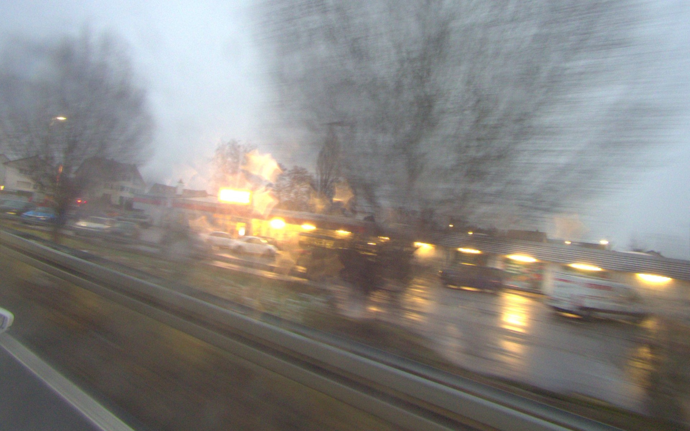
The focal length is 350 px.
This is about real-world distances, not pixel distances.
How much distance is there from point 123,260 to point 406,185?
18639mm

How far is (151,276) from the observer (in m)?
15.7

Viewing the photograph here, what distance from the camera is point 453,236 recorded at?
4836 millimetres

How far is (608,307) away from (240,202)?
44118 mm

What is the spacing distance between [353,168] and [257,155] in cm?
139

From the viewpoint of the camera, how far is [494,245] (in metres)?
5.29

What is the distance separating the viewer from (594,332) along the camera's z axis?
7059 millimetres

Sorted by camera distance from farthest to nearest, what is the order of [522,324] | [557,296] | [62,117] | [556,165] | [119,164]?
1. [557,296]
2. [522,324]
3. [119,164]
4. [62,117]
5. [556,165]

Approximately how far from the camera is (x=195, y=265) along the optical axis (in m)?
19.9

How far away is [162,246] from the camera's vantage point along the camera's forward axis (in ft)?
68.8

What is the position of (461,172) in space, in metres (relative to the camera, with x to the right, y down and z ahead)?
(1.72, -0.75, 5.32)

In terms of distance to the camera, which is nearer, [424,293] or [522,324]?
[424,293]

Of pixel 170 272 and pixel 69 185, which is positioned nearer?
pixel 69 185

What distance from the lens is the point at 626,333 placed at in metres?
7.04

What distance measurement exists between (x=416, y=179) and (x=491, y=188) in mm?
1031

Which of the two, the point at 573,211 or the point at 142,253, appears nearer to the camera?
the point at 573,211

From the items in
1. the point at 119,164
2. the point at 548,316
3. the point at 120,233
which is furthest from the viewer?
the point at 120,233

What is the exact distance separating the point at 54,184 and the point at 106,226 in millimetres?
16715

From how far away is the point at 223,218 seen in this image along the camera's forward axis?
49.0 metres

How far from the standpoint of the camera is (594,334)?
7.03 metres

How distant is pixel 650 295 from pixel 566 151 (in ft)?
13.9

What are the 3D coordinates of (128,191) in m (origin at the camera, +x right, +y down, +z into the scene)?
(-8.13, -1.21, 13.20)

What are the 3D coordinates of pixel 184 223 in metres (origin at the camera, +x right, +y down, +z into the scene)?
(-24.04, -0.19, 52.63)
